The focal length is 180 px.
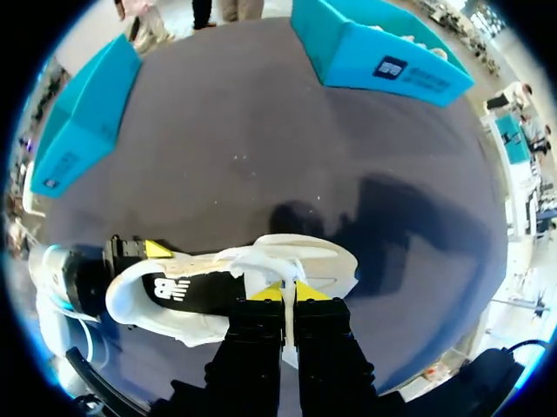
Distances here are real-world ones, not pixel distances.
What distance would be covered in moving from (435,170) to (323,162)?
23.5 cm

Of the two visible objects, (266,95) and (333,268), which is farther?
(266,95)

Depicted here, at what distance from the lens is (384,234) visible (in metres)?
0.243

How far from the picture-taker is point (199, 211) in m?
0.224

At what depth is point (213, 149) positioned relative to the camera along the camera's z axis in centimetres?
23.2

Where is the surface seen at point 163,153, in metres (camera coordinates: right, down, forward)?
(-0.199, -0.094, 0.224)

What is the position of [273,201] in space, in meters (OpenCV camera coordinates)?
(-0.022, -0.016, 0.233)

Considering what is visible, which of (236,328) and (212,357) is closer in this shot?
(236,328)

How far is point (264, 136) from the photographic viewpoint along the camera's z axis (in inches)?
9.42

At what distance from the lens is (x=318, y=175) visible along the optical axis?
24.1 cm

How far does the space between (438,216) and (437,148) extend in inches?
5.76

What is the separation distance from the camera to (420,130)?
270 millimetres

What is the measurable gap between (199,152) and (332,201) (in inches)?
7.85

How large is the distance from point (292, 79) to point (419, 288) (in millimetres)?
424

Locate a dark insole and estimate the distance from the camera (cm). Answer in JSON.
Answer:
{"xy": [186, 289], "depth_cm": 17.9}

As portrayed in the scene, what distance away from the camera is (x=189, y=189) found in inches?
8.84

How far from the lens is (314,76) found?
0.842ft

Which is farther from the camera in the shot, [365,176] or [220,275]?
[365,176]
